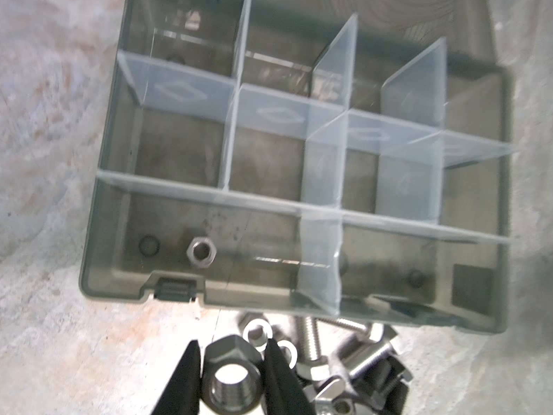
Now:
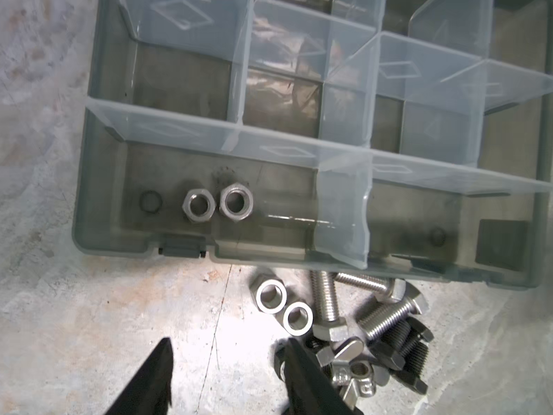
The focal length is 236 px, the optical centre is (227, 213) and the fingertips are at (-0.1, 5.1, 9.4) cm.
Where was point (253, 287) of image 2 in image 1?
[242, 324]
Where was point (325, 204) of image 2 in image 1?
[308, 248]
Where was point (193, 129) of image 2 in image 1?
[186, 191]
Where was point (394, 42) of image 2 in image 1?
[359, 118]
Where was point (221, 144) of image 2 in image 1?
[213, 199]
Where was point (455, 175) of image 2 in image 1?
[422, 228]
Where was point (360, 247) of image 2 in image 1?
[332, 296]
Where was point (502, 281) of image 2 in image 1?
[470, 326]
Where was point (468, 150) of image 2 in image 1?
[431, 207]
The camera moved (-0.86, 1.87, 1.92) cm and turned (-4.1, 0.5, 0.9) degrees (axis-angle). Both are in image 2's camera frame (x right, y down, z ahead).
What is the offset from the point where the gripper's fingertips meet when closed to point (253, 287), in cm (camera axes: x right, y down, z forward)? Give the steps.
Same point in image 1: (242, 324)
Lens distortion: small, but non-square pixels can throw off triangulation
Depth by eye ≈ 17.4 cm
Right of the camera ≈ 1.9 cm
Down from the camera ≈ 5.0 cm
Offset = (right, down, depth) − fingertips = (1.9, 5.0, 17.4) − (-0.1, 5.1, 9.4) = (2.0, -0.1, 8.0) cm
Would closing now pinch that exact spot? no
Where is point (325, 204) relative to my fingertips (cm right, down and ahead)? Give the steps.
Same point in image 1: (308, 248)
Lens distortion: small, but non-square pixels can throw off triangulation
Depth by eye ≈ 16.7 cm
Right of the camera = (x − centre x) × depth ÷ focal length = (325 − 227) × 16.7 ÷ 236 = 6.9 cm
Down from the camera = (y − centre y) × depth ÷ focal length = (204 − 213) × 16.7 ÷ 236 = -0.6 cm
Offset = (right, down, depth) − fingertips = (6.9, -0.6, 16.7) − (-0.1, 5.1, 9.4) = (7.0, -5.7, 7.3) cm
Would closing now pinch that exact spot? no
